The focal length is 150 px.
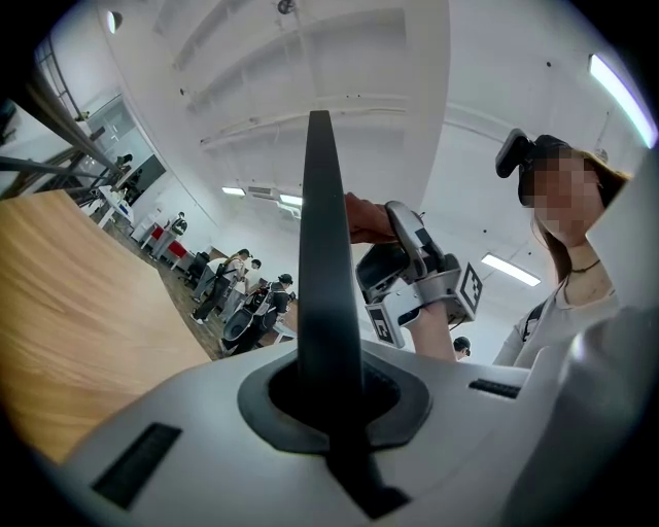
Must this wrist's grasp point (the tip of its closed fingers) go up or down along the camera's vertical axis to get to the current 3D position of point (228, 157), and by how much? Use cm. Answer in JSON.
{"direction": "up", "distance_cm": 325.3}

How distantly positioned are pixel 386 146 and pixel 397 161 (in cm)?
28.2

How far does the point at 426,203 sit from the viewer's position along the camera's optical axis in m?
2.331

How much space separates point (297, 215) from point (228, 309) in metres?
2.917

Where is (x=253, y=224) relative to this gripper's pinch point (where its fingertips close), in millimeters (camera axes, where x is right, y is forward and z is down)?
(-2665, 5131, -1430)

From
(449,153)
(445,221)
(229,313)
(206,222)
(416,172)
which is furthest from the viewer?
(206,222)

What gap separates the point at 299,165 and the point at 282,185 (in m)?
0.976

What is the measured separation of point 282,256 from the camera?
4.440 m

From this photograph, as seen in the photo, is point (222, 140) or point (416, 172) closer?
point (416, 172)

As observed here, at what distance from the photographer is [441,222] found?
2.434m

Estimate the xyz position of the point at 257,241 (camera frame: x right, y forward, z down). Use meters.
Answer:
(-2.296, 4.872, -0.716)

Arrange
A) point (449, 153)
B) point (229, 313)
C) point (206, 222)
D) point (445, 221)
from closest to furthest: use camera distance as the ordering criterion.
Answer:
point (449, 153) < point (445, 221) < point (229, 313) < point (206, 222)

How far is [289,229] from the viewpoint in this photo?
4822 mm

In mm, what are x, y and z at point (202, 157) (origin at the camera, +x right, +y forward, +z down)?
(-4343, 3928, -3653)

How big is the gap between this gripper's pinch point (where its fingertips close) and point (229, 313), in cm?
438.3

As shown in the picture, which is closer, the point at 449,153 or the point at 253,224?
the point at 449,153

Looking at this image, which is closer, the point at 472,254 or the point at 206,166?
the point at 472,254

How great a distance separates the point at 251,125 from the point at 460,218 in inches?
175.41

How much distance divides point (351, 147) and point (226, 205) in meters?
5.517

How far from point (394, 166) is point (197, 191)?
6.142 metres

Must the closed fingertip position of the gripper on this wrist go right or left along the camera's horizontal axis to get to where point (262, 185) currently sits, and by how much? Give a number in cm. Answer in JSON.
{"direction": "left", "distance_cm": 195.5}

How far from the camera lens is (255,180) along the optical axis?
4104 millimetres

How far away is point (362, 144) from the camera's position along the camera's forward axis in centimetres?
208.9

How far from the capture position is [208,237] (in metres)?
5.210

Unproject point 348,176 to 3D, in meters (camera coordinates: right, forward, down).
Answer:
(0.394, 2.719, -1.639)

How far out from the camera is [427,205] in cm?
234.3

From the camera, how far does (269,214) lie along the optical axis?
4.790 meters
